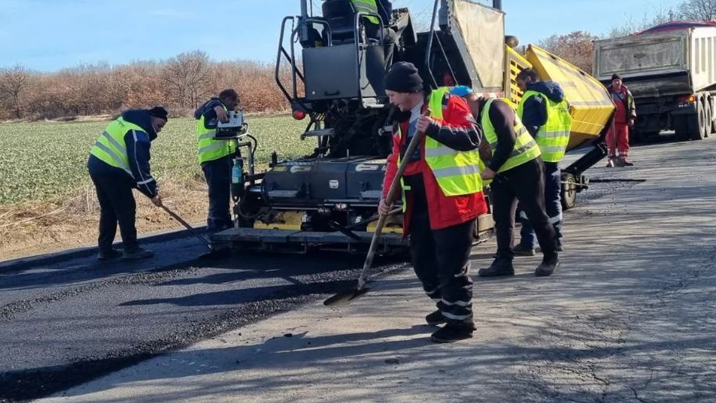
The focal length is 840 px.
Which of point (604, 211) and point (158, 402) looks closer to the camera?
point (158, 402)

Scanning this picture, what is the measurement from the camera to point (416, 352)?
4.82m

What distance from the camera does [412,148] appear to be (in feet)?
16.7

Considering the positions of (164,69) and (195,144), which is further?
(164,69)

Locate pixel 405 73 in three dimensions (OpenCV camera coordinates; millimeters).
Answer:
(292, -787, 5163)

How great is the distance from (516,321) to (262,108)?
55.1 m

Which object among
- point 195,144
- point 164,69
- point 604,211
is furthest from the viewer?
point 164,69

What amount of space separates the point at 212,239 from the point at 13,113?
70463 millimetres

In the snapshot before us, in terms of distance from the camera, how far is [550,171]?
24.8 feet

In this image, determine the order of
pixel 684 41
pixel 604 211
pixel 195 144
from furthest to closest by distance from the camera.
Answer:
pixel 195 144 → pixel 684 41 → pixel 604 211

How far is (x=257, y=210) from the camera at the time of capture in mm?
8303

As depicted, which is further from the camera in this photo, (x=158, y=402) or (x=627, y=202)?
(x=627, y=202)

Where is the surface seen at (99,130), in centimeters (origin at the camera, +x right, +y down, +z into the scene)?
(-1463, -402, 4639)

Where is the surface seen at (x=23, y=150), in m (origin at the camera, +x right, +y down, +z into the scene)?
(-11.45, -1.74, 27.98)

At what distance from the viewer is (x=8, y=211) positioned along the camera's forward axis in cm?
1073

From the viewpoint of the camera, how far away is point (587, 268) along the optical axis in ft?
22.7

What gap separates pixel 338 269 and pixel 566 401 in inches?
138

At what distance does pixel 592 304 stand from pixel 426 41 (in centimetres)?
349

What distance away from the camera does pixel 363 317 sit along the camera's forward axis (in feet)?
18.5

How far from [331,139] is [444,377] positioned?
14.3ft

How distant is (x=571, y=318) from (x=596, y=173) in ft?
31.5

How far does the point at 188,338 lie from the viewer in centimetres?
527

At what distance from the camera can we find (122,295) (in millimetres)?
6590
